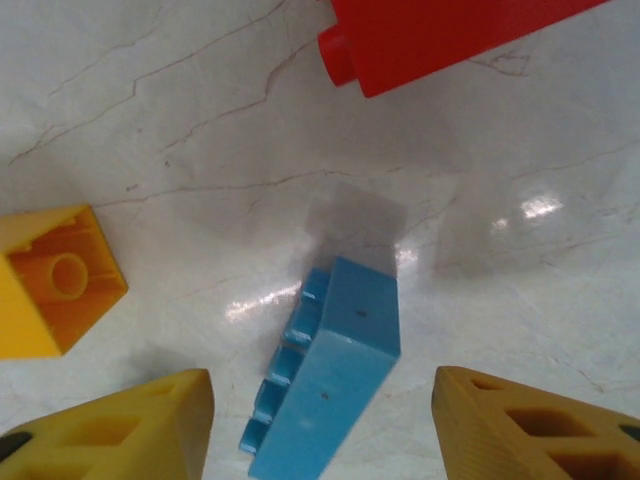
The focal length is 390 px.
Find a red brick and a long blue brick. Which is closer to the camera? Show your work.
Red brick: pixel (450, 35), depth ≈ 5.8 cm
Long blue brick: pixel (325, 375), depth ≈ 9.2 cm
Depths: 5.8 < 9.2
Answer: red brick
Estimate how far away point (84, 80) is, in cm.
10.0
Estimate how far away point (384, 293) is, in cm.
10.4
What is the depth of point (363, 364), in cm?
8.8
